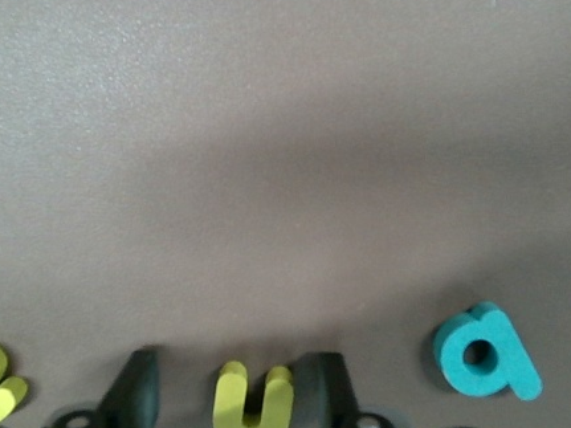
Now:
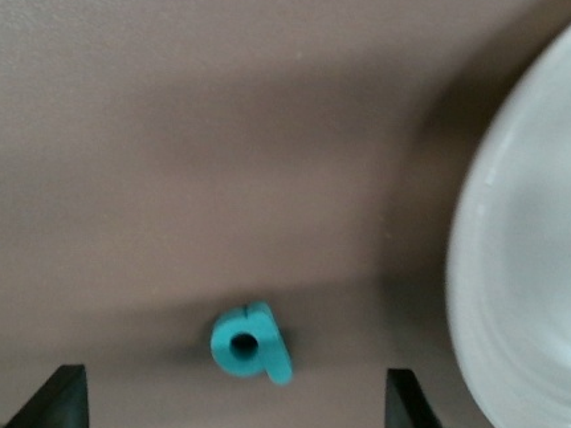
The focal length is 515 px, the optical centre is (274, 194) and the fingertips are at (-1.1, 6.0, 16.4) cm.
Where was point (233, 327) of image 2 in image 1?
[464, 335]
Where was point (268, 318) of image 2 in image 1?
[501, 316]
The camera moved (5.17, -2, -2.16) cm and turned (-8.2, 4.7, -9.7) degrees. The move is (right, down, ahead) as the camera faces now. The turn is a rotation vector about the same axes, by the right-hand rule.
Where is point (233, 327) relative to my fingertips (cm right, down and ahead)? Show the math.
In image 1: (464, 335)
Lens distortion: small
Without the rotation = (464, 335) rotated by (8.2, -4.7, 9.7) degrees = (394, 281)
Parallax in x = 394 - 233 = 161 px
Pixels from centre = 394 - 274 = 120 px
Depth = (focal length · move right - pixels from centre · move ahead) / parallax = (515 · 5.17 - 120 · (-2.16)) / 161 = (2662.55 - (-259.2)) / 161 = 2921.75 / 161 = 18.1 cm
Right of the camera = (x - centre x) · depth / focal length = (233 - 274) · 18.1 / 515 = -1.4 cm
Down from the camera = (y - centre y) · depth / focal length = (327 - 194) · 18.1 / 515 = 4.7 cm
From the fingertips = (right, down, depth) - fingertips = (-1.4, 4.7, 18.1) - (-1.1, 6.0, 16.4) = (-0.3, -1.3, 1.7) cm
Between the fingers? no
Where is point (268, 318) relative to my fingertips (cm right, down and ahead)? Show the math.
In image 1: (501, 316)
Lens distortion: small
Without the rotation = (501, 316) rotated by (8.2, -4.7, 9.7) degrees = (431, 269)
Parallax in x = 431 - 268 = 163 px
Pixels from centre = 431 - 274 = 157 px
Depth = (focal length · move right - pixels from centre · move ahead) / parallax = (515 · 5.17 - 157 · (-2.16)) / 163 = (2662.55 - (-339.12)) / 163 = 3001.67 / 163 = 18.4 cm
Right of the camera = (x - centre x) · depth / focal length = (268 - 274) · 18.4 / 515 = -0.2 cm
Down from the camera = (y - centre y) · depth / focal length = (318 - 194) · 18.4 / 515 = 4.4 cm
From the fingertips = (right, down, depth) - fingertips = (-0.2, 4.4, 18.4) - (-1.1, 6.0, 16.4) = (0.9, -1.6, 2.0) cm
Between the fingers? no
